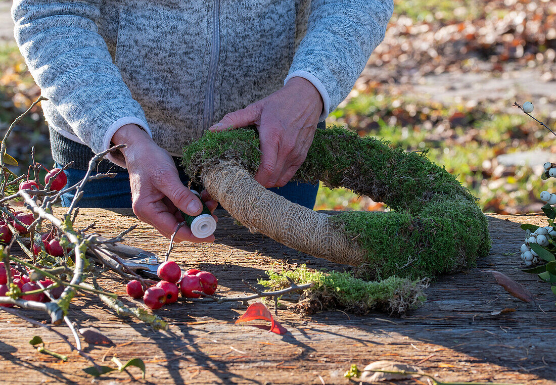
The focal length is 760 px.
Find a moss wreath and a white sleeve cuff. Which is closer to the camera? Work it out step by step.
Moss wreath: at (351, 237), depth ≈ 85.3 cm
White sleeve cuff: at (317, 87), depth ≈ 102.4 cm
Depths: 85.3 < 102.4
Closer to the camera: moss wreath
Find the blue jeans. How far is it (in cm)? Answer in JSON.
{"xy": [123, 190], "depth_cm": 121.5}
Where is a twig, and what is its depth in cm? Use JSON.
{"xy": [252, 296], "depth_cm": 77.8}
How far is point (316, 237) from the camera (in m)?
0.851
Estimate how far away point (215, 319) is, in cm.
80.5
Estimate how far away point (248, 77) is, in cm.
113.9
